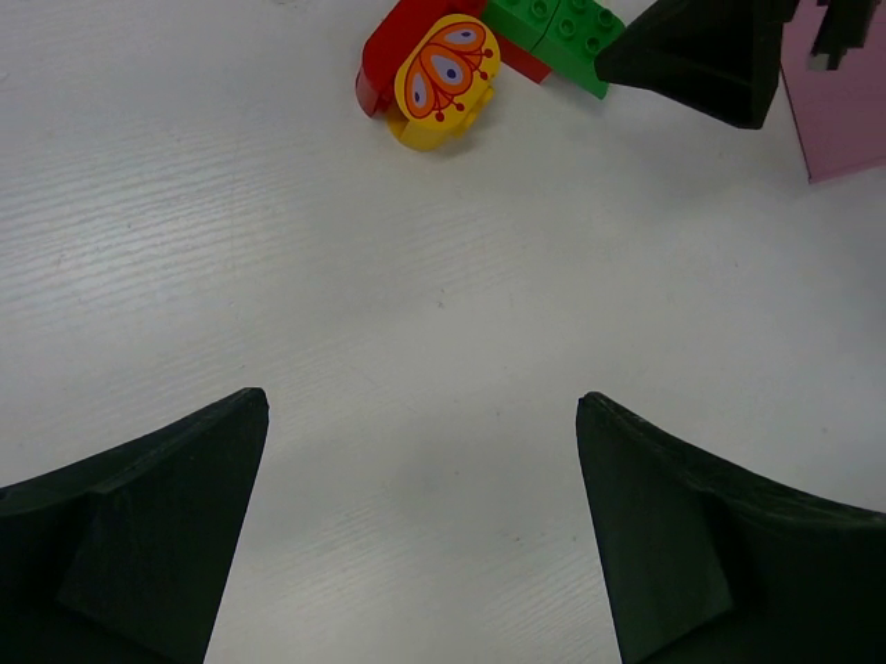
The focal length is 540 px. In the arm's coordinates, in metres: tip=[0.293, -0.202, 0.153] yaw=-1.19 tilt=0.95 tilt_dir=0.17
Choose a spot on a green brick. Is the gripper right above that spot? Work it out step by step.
Green brick: pixel (583, 28)
Where the gripper would land: (354, 383)
Gap right in the picture: about 0.106 m
Gap up in the picture: about 0.178 m
Picture right, in the arm's axes = (cos(yaw), sin(yaw)) = (cos(-1.19), sin(-1.19)) = (0.372, -0.928)
Picture up, in the arm's axes = (-sin(yaw), cos(yaw)) = (0.928, 0.372)
Move = gap right * picture right + gap up * picture up = 0.106 * (0.372, -0.928) + 0.178 * (0.928, 0.372) = (0.205, -0.032) m
New position = tip + move = (0.293, -0.202) + (0.205, -0.032) = (0.498, -0.234) m
Length of the move = sqrt(0.205^2 + (-0.032)^2) = 0.207 m
Lined up (within 0.02 m)? 0.207 >= 0.02, so no
